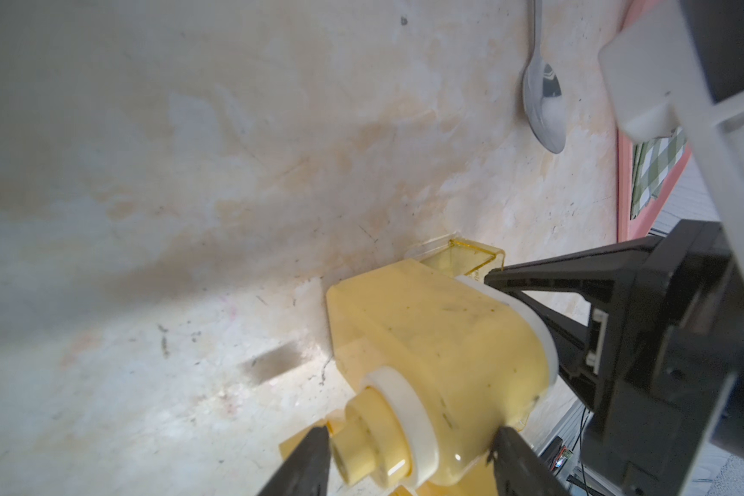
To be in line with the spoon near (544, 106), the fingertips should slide 91mm to the right.
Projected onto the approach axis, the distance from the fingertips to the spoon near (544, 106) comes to 139mm.
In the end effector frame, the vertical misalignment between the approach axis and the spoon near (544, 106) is 90mm up.
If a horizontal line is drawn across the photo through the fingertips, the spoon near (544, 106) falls above it.
